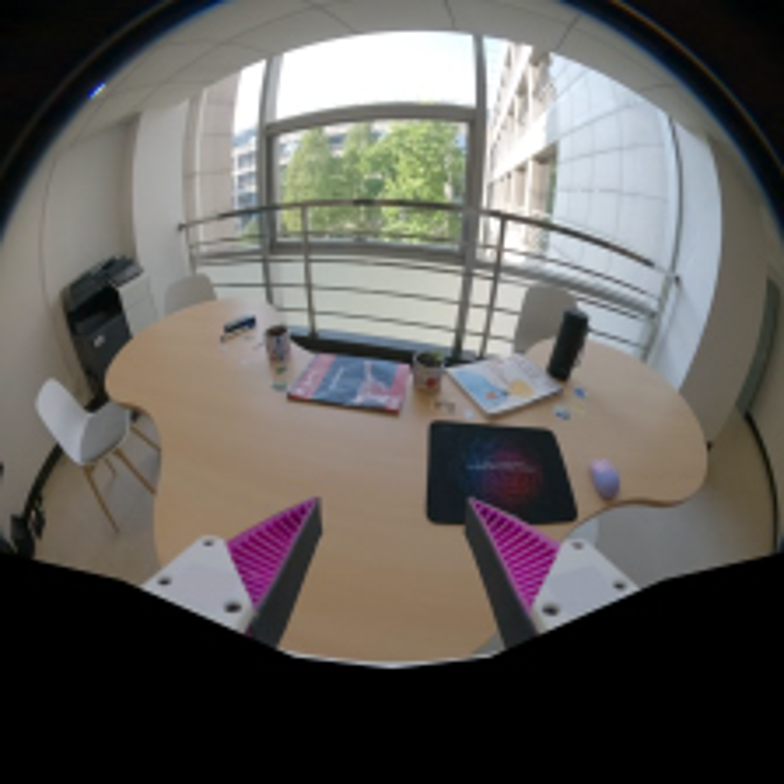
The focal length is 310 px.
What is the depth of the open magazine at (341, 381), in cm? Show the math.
Real size ≈ 26.7 cm
Edge pixels: (304, 377), (405, 388)
Size in pixels = √((405 − 304)² + (388 − 377)²) = 102 px
Depth = focal length × real size / size in pixels = 310 × 26.7 / 102 = 81.1 cm
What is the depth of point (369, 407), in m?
0.703
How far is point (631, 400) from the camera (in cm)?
76.1
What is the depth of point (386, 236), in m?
1.842
